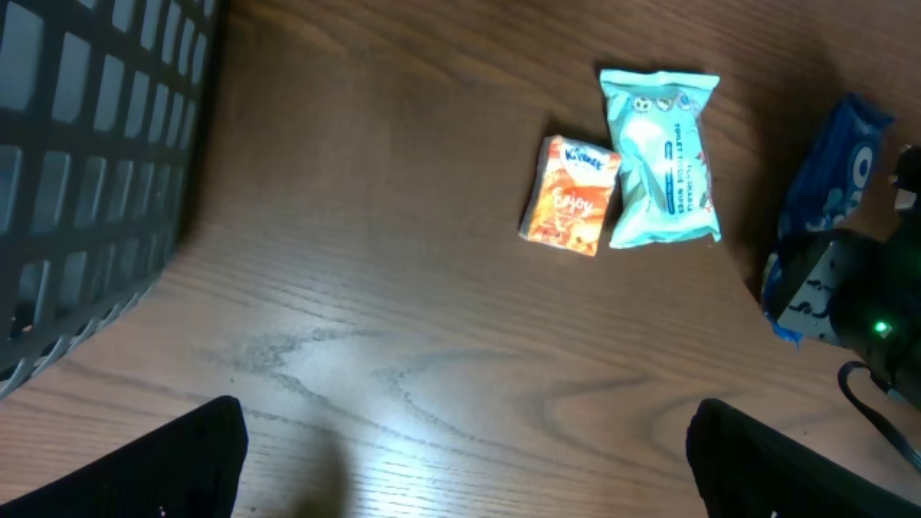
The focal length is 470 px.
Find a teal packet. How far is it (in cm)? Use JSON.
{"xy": [656, 101], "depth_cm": 31.0}
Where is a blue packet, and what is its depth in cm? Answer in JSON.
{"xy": [836, 167], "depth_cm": 33.4}
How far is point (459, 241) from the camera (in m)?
0.335
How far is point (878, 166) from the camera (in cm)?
38.3
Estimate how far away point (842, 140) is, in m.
0.332
